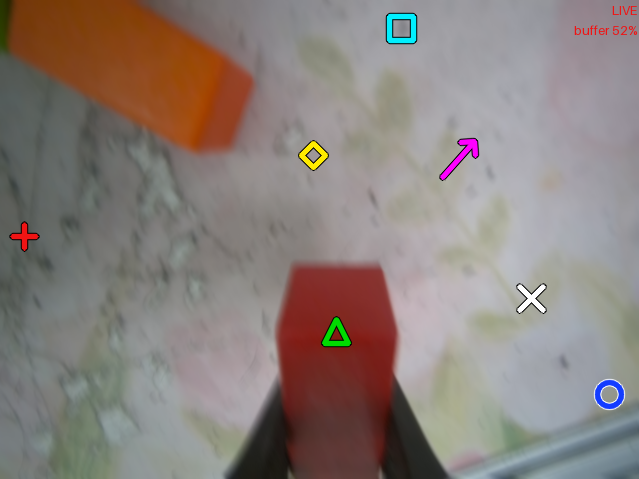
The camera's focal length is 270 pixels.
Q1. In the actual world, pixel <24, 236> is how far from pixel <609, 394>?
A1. 30.7cm

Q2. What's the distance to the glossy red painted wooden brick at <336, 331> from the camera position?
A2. 6.2cm

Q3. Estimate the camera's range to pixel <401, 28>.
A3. 9.7cm

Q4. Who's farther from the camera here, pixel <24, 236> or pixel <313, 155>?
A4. Pixel <24, 236>

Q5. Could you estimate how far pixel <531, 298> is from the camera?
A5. 12.5cm

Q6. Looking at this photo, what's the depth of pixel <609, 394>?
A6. 13.7cm

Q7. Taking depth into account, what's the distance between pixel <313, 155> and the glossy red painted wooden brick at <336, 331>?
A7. 7.4cm

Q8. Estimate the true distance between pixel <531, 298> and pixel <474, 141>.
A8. 7.8cm

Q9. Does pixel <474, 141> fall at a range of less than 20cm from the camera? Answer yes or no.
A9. Yes

